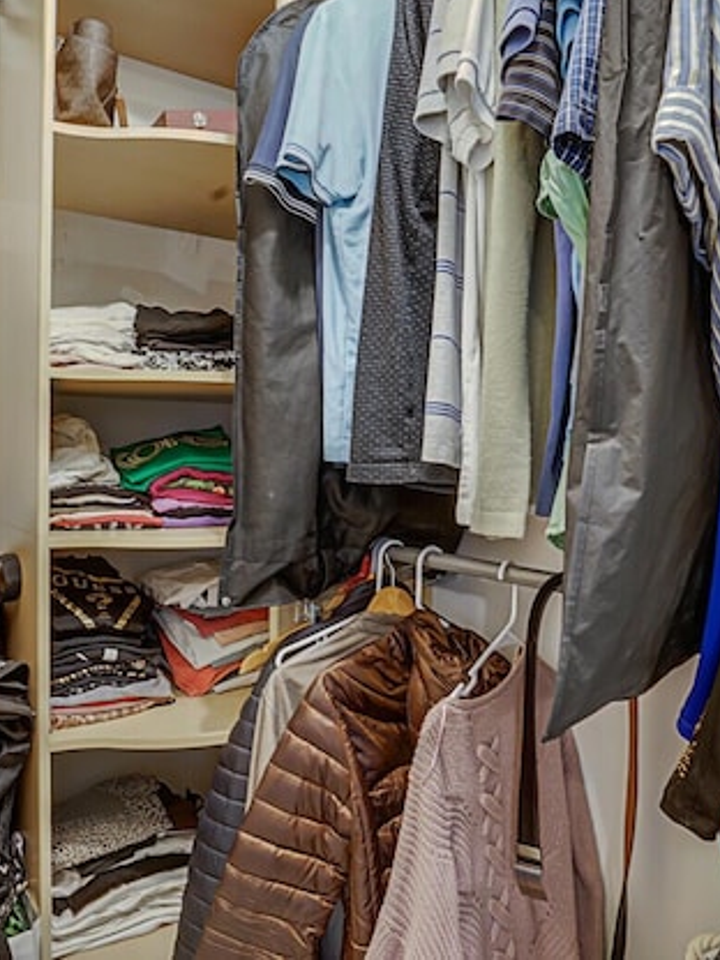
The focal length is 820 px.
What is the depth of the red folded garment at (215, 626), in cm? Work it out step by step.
Edge pixels: (162, 627), (269, 627)
True span ≈ 19.2 cm
Span in the image = 269 − 162 = 107 px
Distance from the camera = focal length × true span ÷ span in the image = 820 × 19.2 ÷ 107 = 147.1 cm
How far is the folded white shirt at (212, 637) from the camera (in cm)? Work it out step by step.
Edge pixels: (161, 633), (269, 634)
True span ≈ 19.4 cm
Span in the image = √((269 − 161)² + (634 − 633)²) = 108 px
Distance from the camera = focal length × true span ÷ span in the image = 820 × 19.4 ÷ 108 = 147.3 cm
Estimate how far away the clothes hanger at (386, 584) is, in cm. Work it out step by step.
Edge pixels: (393, 539), (389, 616)
True span ≈ 10.3 cm
Span in the image = √((393 − 389)² + (616 − 539)²) = 77 px
Distance from the camera = focal length × true span ÷ span in the image = 820 × 10.3 ÷ 77 = 109.7 cm
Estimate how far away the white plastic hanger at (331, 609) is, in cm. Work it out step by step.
Edge pixels: (398, 540), (273, 668)
True span ≈ 23.5 cm
Span in the image = √((398 − 273)² + (668 − 540)²) = 179 px
Distance from the camera = focal length × true span ÷ span in the image = 820 × 23.5 ÷ 179 = 107.7 cm
